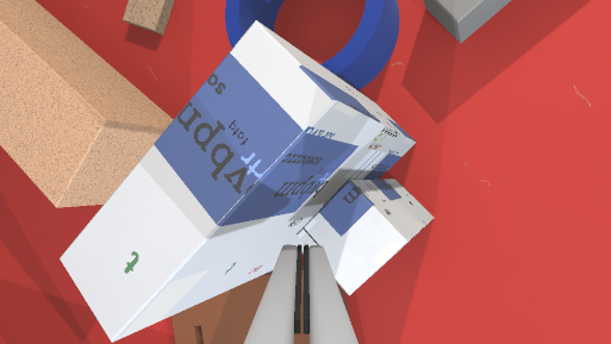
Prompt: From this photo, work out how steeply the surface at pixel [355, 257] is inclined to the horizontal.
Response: 0°

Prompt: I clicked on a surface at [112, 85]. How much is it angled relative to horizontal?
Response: 90°

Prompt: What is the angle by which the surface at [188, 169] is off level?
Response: 0°

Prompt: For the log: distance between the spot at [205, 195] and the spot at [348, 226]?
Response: 6.4 cm

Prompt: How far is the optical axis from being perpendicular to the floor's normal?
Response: 69°

